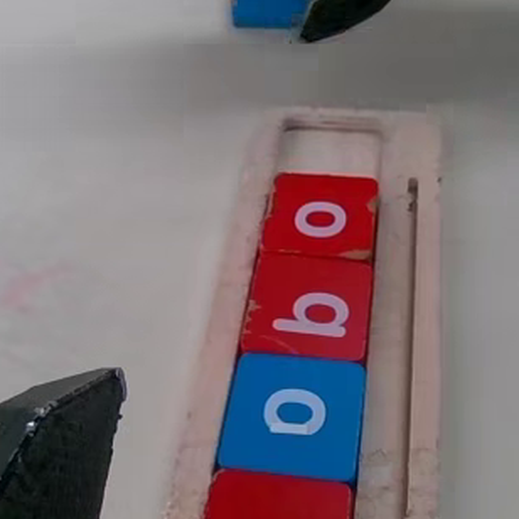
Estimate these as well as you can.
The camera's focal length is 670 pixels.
**Width across the blue block near column 294, row 420, please.**
1.2 inches

**Find the depth of the blue block near column 294, row 420.**
6.0 inches

